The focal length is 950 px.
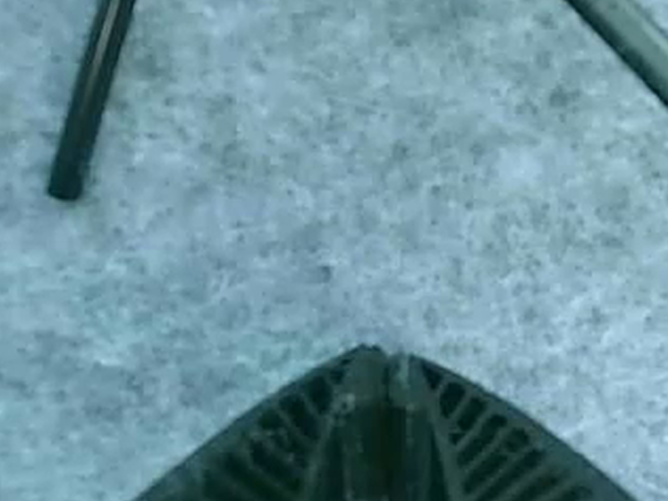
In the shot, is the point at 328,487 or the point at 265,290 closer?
the point at 328,487

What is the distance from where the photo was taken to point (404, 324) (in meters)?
0.123

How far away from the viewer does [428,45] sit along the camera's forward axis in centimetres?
12.0

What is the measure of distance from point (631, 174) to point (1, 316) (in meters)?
0.081

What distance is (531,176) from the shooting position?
12.1 centimetres

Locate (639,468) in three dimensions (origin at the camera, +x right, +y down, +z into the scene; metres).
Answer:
(0.040, 0.029, 0.125)

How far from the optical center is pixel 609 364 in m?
0.123

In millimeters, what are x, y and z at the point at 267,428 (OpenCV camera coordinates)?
(-7, 19, 107)

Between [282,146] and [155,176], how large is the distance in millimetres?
16

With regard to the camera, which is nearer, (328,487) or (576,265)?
(328,487)

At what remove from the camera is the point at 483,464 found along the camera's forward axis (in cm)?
10.0

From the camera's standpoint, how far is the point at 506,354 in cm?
12.4

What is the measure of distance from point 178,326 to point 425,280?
31mm

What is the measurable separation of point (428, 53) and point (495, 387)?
0.044 metres

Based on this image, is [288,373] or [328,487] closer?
[328,487]

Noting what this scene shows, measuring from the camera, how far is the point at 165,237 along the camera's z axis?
0.123 meters

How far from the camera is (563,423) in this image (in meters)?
0.125

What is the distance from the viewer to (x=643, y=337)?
12.3 centimetres

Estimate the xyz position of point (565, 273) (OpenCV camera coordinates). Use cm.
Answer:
(3.0, 0.3, 12.2)

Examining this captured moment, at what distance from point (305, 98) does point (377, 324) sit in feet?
0.099

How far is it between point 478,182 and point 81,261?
0.165 feet
